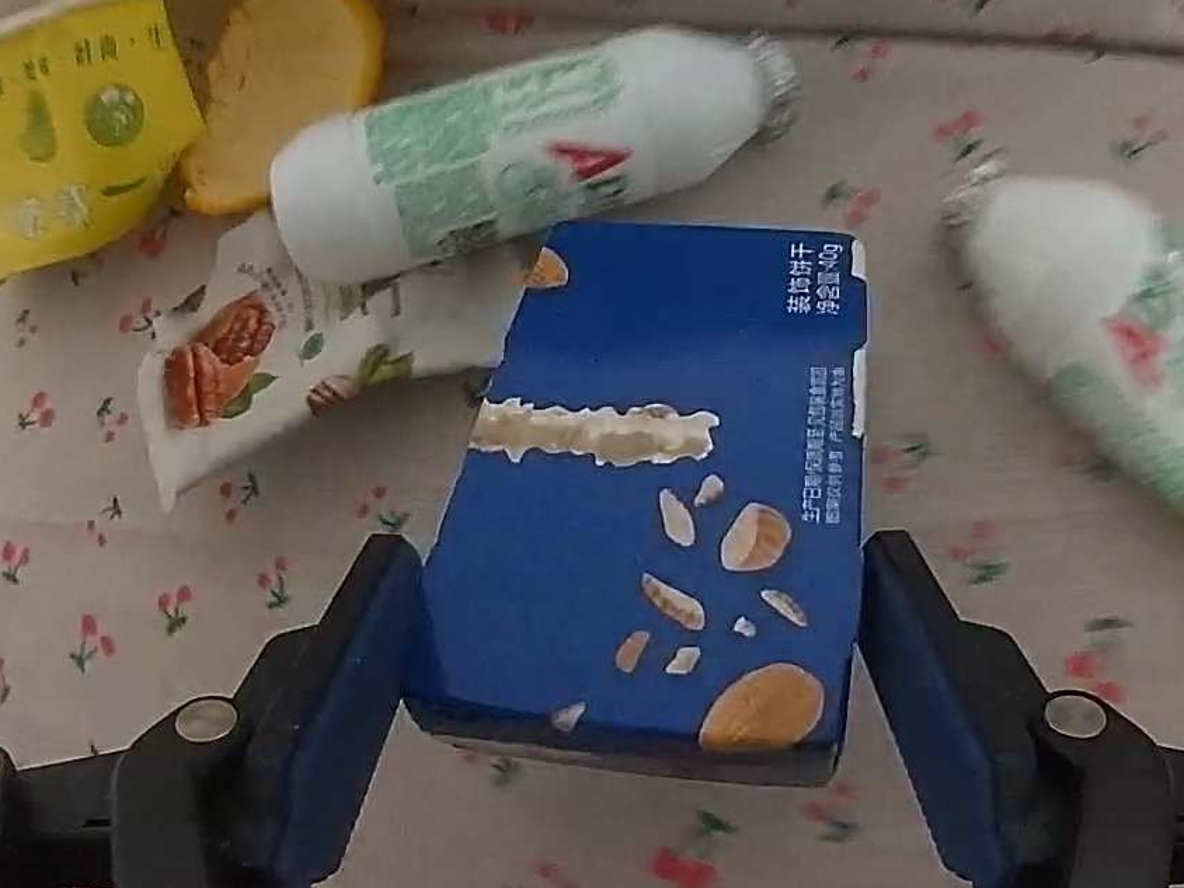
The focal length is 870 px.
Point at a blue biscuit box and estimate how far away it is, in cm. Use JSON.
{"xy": [647, 560], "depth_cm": 10.9}
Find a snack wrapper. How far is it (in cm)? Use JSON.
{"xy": [281, 345], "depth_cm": 18.5}
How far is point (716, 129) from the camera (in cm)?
18.4
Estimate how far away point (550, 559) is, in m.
0.11
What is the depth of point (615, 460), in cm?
12.0
